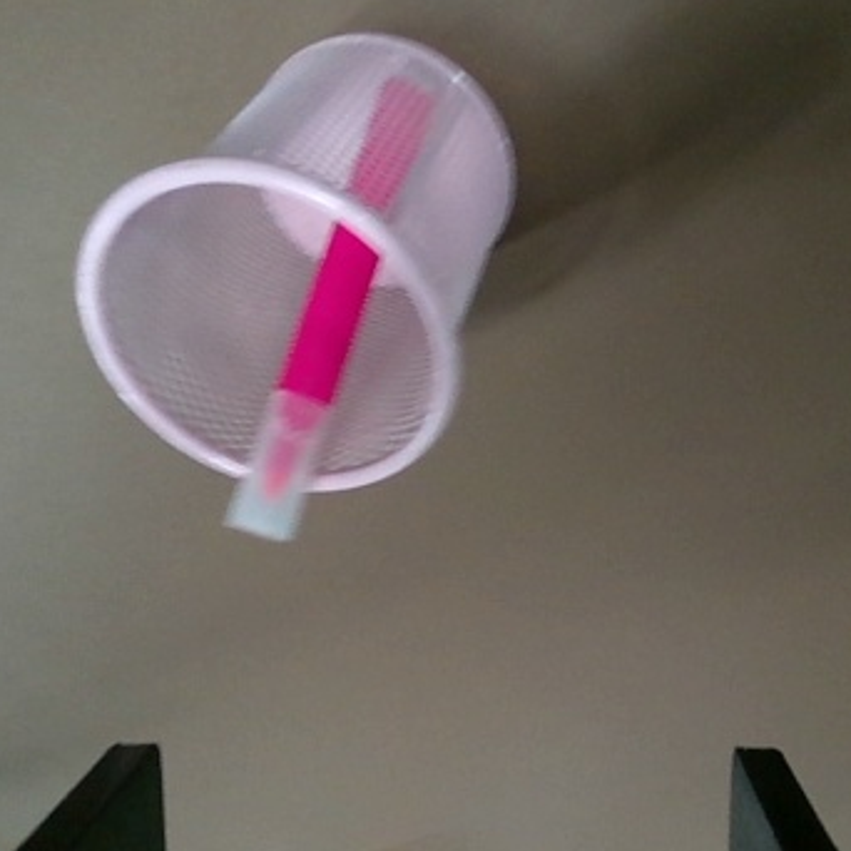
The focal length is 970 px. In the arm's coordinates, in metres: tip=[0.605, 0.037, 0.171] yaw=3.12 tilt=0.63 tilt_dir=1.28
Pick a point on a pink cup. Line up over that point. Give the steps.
Pink cup: pixel (128, 364)
Going straight down, the gripper lands at: (582, 247)
Gap right in the image ~ -0.099 m
Gap up in the image ~ 0.013 m (as if seen from straight overhead; perspective puts the point's pixel below the landing spot)
Image right, in the arm's axes = (cos(yaw), sin(yaw)) = (cos(3.12), sin(3.12)) = (-1.000, 0.022)
Image up, in the arm's axes = (-sin(yaw), cos(yaw)) = (-0.022, -1.000)
Move = gap right * image right + gap up * image up = -0.099 * (-1.000, 0.022) + 0.013 * (-0.022, -1.000) = (0.099, -0.015) m
New position = tip + move = (0.605, 0.037) + (0.099, -0.015) = (0.704, 0.022) m
Distance to move = sqrt(0.099**2 + (-0.015)**2) = 0.100 m
Lined up before the move (within 0.02 m)? 0.100 >= 0.02, so no
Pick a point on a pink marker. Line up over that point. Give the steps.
Pink marker: pixel (327, 317)
Going straight down, the gripper lands at: (582, 247)
Gap right in the image ~ -0.054 m
Gap up in the image ~ 0.017 m (as if seen from straight overhead; perspective puts the point's pixel below the landing spot)
Image right, in the arm's axes = (cos(yaw), sin(yaw)) = (cos(3.12), sin(3.12)) = (-1.000, 0.022)
Image up, in the arm's axes = (-sin(yaw), cos(yaw)) = (-0.022, -1.000)
Move = gap right * image right + gap up * image up = -0.054 * (-1.000, 0.022) + 0.017 * (-0.022, -1.000) = (0.054, -0.018) m
New position = tip + move = (0.605, 0.037) + (0.054, -0.018) = (0.659, 0.019) m
Distance to move = sqrt(0.054**2 + (-0.018)**2) = 0.057 m
Lined up before the move (within 0.02 m)? 0.057 >= 0.02, so no
